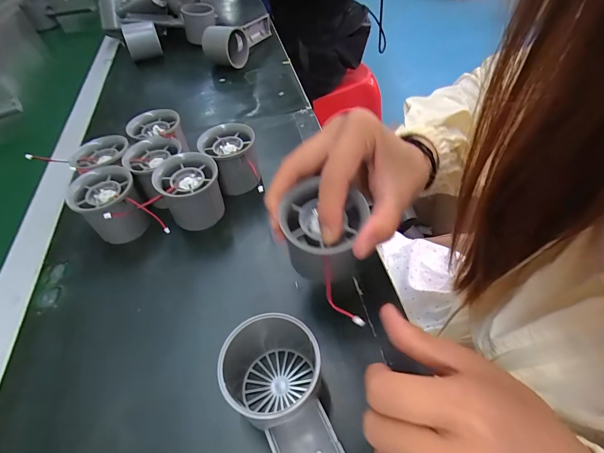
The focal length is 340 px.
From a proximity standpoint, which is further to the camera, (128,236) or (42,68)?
(42,68)

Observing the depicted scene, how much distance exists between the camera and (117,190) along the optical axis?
31.4cm

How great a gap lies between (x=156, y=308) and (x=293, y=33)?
825 mm

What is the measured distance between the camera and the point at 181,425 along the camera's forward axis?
0.226 m

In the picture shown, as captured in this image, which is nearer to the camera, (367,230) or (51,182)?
(367,230)

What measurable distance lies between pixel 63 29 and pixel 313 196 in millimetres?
915

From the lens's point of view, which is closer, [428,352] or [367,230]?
[428,352]

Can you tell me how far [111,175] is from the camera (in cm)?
31.9

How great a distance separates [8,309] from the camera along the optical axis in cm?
28.9

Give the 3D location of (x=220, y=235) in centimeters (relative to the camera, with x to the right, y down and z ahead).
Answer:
(-7.8, 0.9, 32.4)

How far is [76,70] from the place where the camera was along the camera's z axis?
0.882 metres

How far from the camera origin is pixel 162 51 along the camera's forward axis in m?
0.590

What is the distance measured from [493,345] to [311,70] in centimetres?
88.4

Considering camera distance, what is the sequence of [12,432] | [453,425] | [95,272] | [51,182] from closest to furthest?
[453,425], [12,432], [95,272], [51,182]

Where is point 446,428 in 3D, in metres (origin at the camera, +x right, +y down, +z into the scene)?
(0.058, 0.081, 0.136)

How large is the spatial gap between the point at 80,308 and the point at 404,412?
267 millimetres

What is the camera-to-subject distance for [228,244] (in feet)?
1.041

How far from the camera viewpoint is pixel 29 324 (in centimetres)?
27.7

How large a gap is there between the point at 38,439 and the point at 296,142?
0.346 metres

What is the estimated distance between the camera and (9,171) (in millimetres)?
542

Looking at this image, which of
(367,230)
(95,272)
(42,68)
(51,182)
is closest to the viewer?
(367,230)

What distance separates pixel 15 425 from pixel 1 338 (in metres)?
0.079

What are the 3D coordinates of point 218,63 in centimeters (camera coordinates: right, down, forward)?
(-13.6, -26.5, 55.0)
